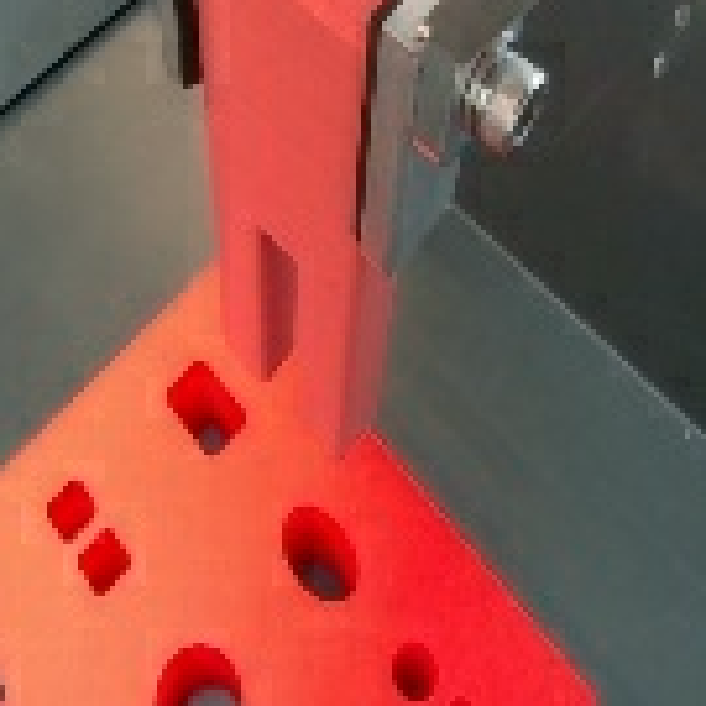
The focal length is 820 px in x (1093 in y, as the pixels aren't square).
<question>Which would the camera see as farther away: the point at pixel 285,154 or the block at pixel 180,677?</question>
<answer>the block</answer>
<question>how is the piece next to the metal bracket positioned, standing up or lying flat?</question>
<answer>standing up</answer>
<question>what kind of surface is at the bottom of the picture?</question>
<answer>it's a flat red surface with holes of different shapes cut into it.</answer>
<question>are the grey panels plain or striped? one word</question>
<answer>plain</answer>
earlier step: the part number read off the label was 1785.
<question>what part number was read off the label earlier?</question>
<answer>the part number was 1785.</answer>
